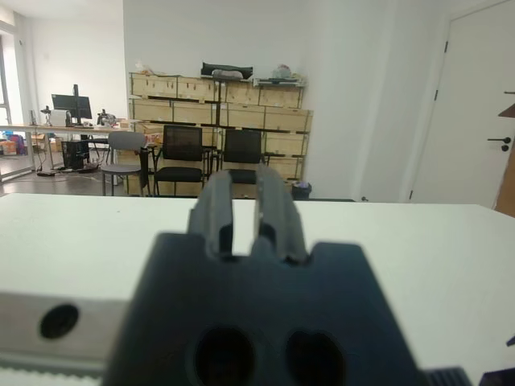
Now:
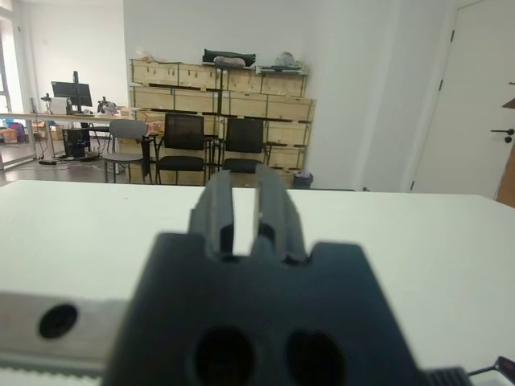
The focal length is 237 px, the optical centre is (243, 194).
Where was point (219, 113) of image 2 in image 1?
[217, 125]
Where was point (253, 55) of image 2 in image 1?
[251, 68]
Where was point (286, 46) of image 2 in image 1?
[283, 57]
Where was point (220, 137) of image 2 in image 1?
[219, 148]
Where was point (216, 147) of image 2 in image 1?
[215, 158]
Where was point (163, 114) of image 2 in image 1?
[162, 126]
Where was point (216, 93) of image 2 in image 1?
[214, 105]
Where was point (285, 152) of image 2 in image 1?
[283, 162]
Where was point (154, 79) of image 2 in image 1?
[153, 91]
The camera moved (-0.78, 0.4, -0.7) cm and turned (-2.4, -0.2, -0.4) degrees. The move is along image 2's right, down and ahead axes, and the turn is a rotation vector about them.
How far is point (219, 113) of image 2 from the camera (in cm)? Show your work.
In image 1: (217, 125)
Lens distortion: small
Corrected for the turn = (217, 125) rotated by (2.4, 0.2, 0.4) degrees = (218, 114)
Shift in x = 218 - 219 = -1 px, too small to triangulate
Depth ≈ 293.9 cm
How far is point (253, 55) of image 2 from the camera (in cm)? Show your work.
In image 1: (251, 68)
Lens distortion: small
Corrected for the turn = (251, 68) rotated by (2.4, 0.2, 0.4) degrees = (253, 55)
Shift in x = 253 - 253 = 0 px, too small to triangulate
Depth ≈ 283.0 cm
